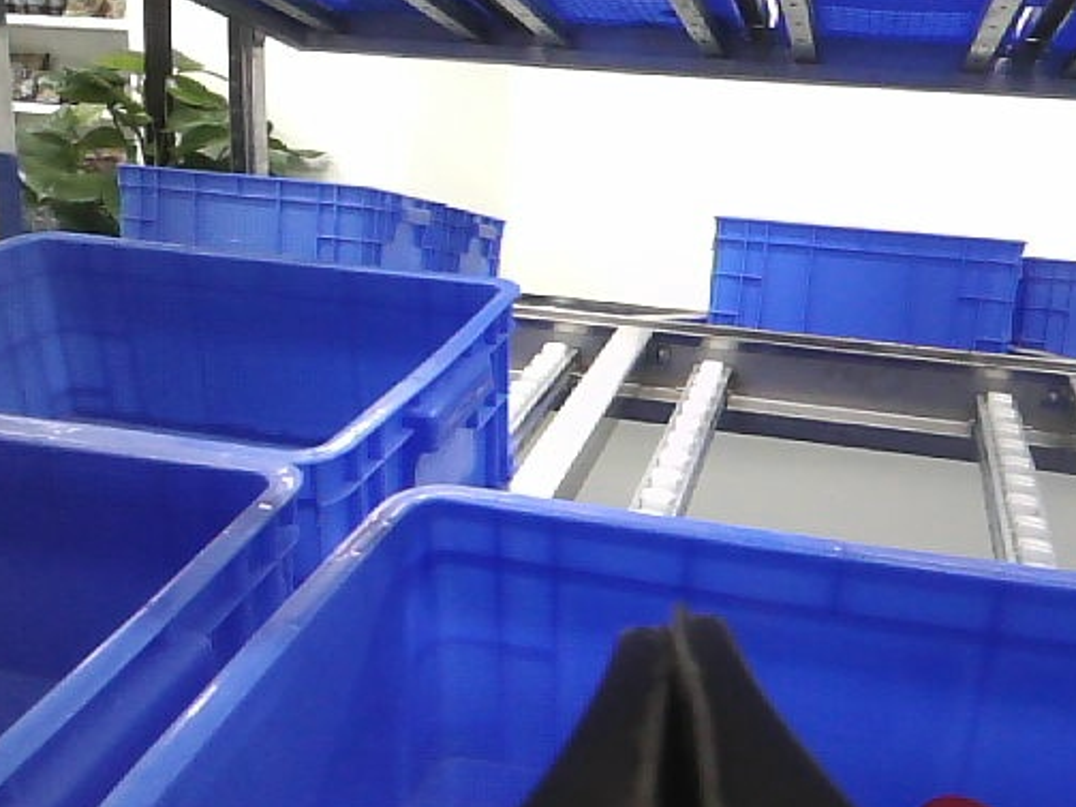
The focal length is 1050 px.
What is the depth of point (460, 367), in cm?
70.0
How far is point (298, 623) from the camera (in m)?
0.414
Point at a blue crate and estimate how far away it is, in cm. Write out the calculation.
Pixel: (903, 287)
Endpoints: (713, 269), (1015, 297)
Size in pixels = sqrt((1015 - 713)**2 + (297 - 269)**2) = 303 px
Physical size ~ 42.1 cm
Depth = focal length * physical size / size in pixels = 1050 * 42.1 / 303 = 145.9 cm
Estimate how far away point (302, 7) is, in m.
2.092
